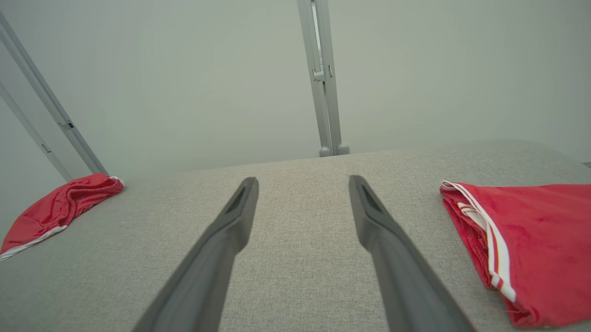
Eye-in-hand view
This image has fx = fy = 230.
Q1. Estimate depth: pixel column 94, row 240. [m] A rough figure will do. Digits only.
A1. 0.38

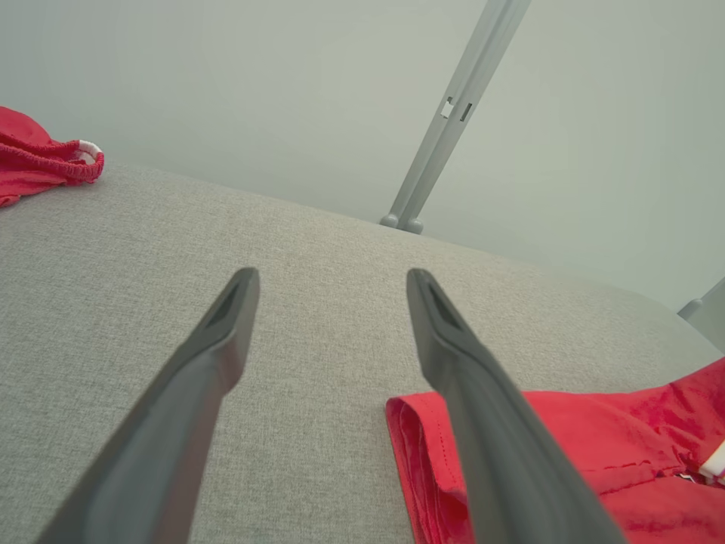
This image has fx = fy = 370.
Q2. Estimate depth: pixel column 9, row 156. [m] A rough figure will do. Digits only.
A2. 0.25

